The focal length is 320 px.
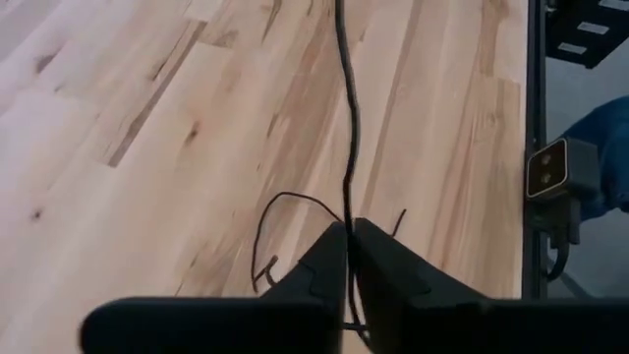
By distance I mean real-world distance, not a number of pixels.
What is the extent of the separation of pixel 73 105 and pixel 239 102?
164 mm

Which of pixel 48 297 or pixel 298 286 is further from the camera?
pixel 48 297

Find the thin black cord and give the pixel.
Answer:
[354,147]

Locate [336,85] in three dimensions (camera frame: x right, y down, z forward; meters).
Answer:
(0.021, -0.100, 0.337)

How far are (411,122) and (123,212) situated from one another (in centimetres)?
28.0

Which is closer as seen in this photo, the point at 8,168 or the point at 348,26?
the point at 8,168

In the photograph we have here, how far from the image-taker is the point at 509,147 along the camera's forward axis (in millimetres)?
314

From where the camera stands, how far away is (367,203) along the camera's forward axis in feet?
0.94

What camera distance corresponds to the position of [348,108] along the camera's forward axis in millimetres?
326

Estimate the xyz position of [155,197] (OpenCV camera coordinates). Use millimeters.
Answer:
(-142, 15, 279)

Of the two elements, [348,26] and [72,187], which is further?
[348,26]

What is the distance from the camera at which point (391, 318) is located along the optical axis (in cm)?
6.7

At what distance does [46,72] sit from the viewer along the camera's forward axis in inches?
12.93

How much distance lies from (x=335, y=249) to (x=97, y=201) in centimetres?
27.6

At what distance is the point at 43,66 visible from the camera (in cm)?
33.1

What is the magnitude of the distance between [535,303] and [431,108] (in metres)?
0.32

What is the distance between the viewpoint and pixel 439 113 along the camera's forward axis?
1.074 ft

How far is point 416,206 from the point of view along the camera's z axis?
0.938 feet
